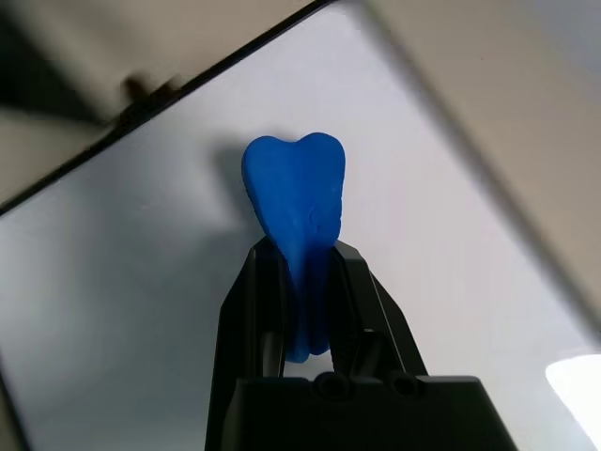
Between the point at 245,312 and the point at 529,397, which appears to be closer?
the point at 245,312

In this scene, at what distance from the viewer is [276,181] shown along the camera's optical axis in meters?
0.122

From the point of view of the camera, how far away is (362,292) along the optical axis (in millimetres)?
96

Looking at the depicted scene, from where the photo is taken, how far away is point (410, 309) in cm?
16.5

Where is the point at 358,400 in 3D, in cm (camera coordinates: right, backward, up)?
(1.1, -6.2, -3.0)

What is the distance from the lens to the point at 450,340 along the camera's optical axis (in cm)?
16.4

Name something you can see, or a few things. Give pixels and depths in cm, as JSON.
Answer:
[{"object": "blue eraser", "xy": [299, 211], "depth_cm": 12.3}]

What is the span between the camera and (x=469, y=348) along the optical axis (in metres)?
0.164

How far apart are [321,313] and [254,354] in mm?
49

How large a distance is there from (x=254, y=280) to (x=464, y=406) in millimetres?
57

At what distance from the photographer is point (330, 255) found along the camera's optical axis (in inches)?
4.71

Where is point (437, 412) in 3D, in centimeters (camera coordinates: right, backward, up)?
(2.4, -6.2, -3.2)

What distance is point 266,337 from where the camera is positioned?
82mm

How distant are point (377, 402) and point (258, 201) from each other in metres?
0.074

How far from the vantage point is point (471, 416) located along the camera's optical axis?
0.202 feet

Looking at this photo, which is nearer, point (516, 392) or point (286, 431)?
point (286, 431)

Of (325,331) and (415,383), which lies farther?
(325,331)

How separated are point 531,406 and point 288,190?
0.484 feet
